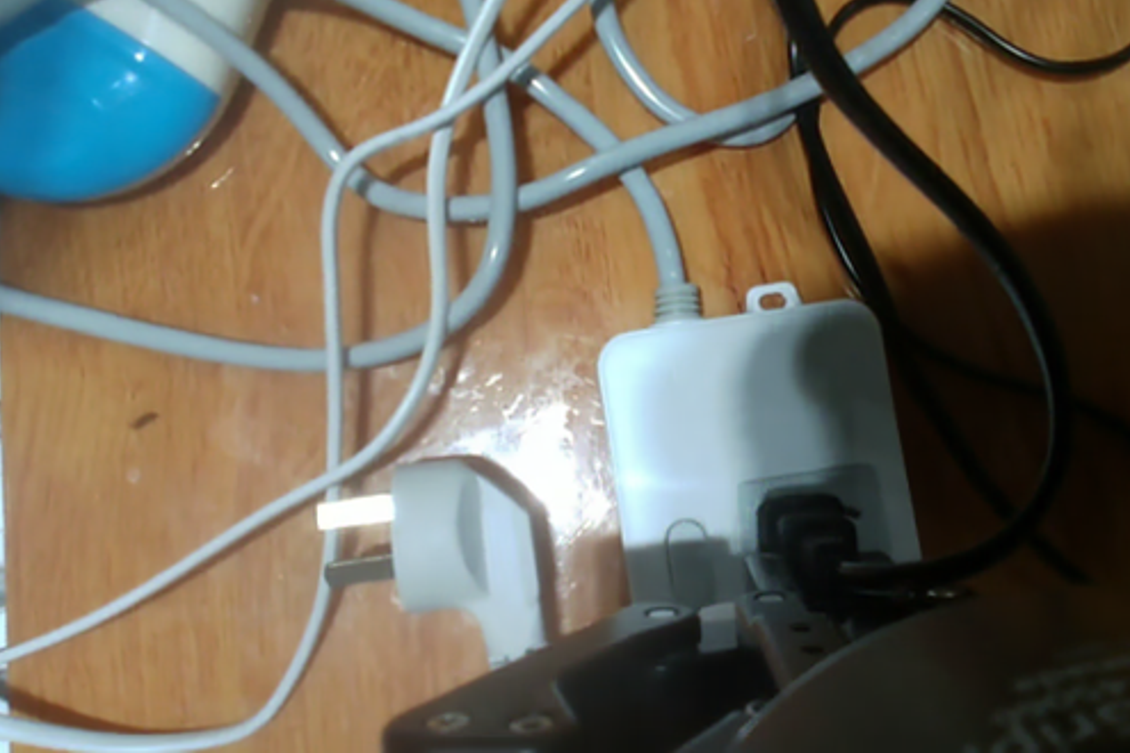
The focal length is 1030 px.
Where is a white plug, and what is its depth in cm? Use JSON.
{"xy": [462, 562], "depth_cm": 24.2}
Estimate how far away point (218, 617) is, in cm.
27.2
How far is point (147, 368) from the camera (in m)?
0.278
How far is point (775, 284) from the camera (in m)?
0.277
